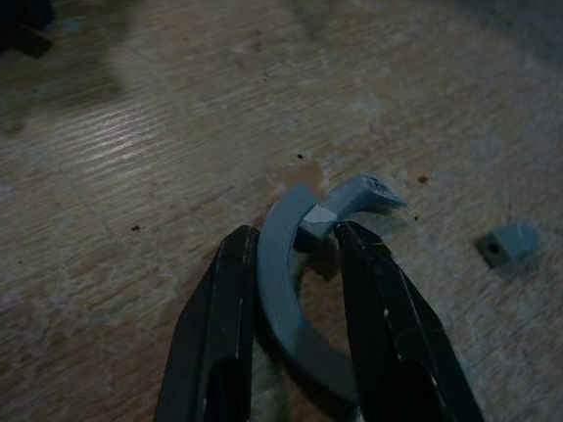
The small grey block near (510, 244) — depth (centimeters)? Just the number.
12.3
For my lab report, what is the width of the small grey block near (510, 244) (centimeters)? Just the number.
1.2
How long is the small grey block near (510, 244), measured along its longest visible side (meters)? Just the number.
0.018
